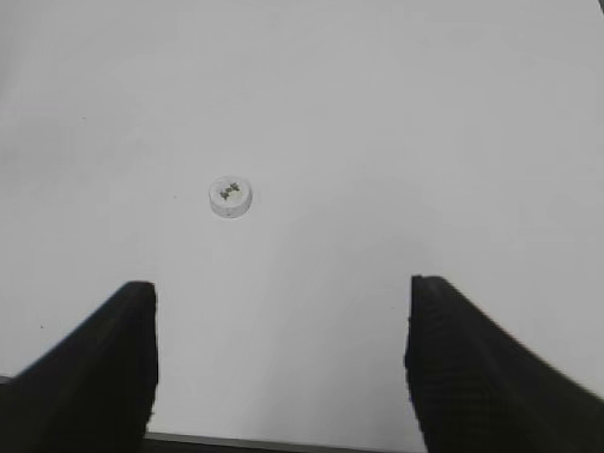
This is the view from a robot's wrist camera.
How far does the surface at (157, 59) lie from the point of view of this shot? Answer in a sentence. I'd say 0.514 meters.
Give the depth of the surface at (115, 173) relative to the camera. Answer in a sentence. That's 0.443 meters.
Distance from camera: which is greater, the surface at (278, 396) or the surface at (36, 380)? Answer in a sentence. The surface at (278, 396) sits farther back.
Distance of the surface at (427, 164) from the lens? Tell me briefly. About 0.456 meters.
